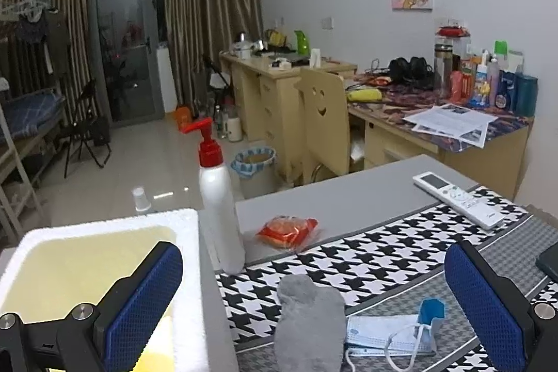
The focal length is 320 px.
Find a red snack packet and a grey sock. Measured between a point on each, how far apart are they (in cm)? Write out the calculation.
Red snack packet: at (285, 230), depth: about 43.3 cm
Grey sock: at (308, 340), depth: about 28.0 cm
Difference across the image: about 8.7 cm
Depth difference = 43.3 - 28.0 = 15.3 cm
Straight-line distance = sqrt(difference across the image^2 + depth difference^2) = sqrt(8.7^2 + 15.3^2) = 17.6 cm
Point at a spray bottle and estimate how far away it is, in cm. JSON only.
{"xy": [220, 225], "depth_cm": 34.7}
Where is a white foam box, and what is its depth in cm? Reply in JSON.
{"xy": [59, 268], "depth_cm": 20.7}
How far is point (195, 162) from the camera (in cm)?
242.0
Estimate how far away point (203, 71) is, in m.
3.205
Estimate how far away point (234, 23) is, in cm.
344.8
